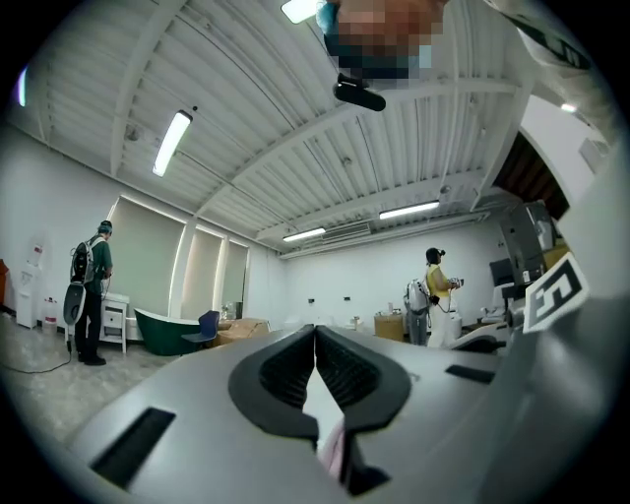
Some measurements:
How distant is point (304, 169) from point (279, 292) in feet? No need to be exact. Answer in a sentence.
That's roughly 13 ft.
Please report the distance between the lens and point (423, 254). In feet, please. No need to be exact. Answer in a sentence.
Point (423, 254) sits about 11 ft away.
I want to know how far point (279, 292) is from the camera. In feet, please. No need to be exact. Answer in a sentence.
I'd estimate 16 ft.
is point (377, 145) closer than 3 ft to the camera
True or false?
False
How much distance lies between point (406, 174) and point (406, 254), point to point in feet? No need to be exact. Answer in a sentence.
It comes to 7 ft.
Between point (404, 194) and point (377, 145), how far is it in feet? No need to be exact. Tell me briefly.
Roughly 4 ft in a straight line.
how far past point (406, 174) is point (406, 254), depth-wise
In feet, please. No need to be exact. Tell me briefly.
Roughly 5 ft.
